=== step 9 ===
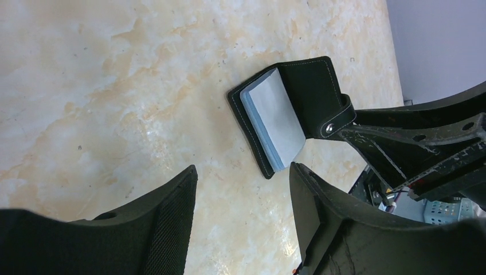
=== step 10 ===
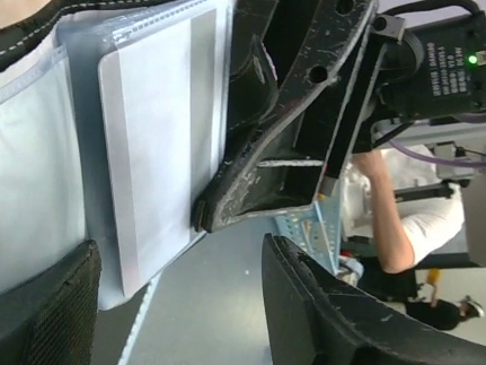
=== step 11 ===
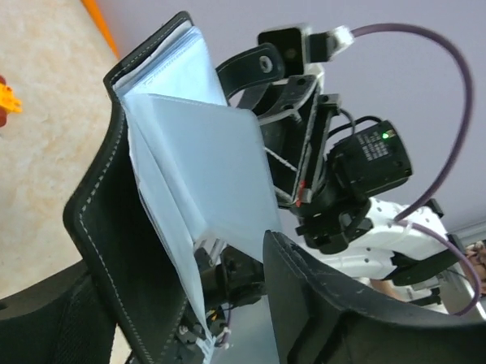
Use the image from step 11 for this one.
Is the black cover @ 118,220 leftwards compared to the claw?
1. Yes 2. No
1

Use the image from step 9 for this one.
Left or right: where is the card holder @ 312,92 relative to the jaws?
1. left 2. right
2

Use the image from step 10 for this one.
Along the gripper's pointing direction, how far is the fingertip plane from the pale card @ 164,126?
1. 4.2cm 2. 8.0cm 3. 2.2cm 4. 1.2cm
3

